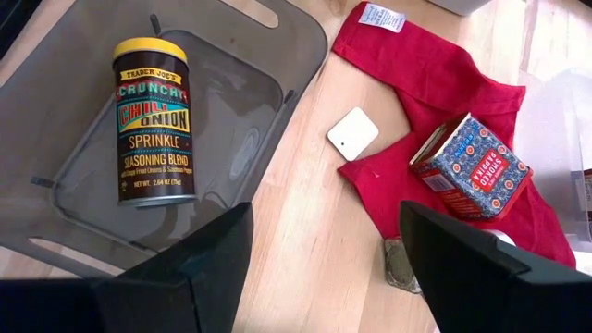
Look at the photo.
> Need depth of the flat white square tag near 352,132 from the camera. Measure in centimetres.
29.0
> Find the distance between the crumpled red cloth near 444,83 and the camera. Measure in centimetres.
30.9
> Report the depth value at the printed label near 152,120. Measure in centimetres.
19.0
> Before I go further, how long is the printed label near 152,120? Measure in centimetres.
8.5
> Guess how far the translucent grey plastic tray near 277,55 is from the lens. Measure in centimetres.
28.7
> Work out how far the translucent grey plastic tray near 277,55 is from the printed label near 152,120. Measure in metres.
0.144
